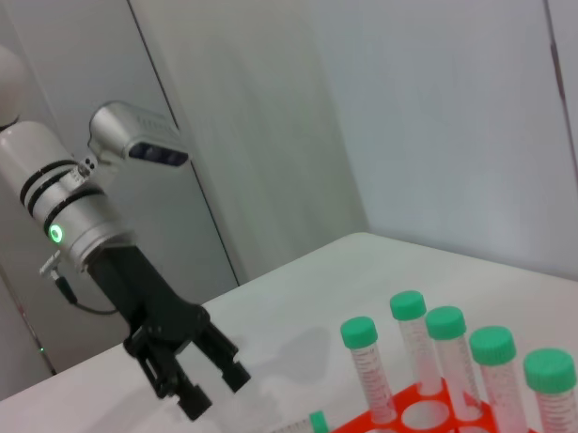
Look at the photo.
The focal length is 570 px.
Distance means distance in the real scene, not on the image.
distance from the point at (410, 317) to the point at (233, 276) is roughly 149 cm
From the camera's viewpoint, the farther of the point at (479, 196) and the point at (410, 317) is the point at (479, 196).
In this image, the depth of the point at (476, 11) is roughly 53 cm.
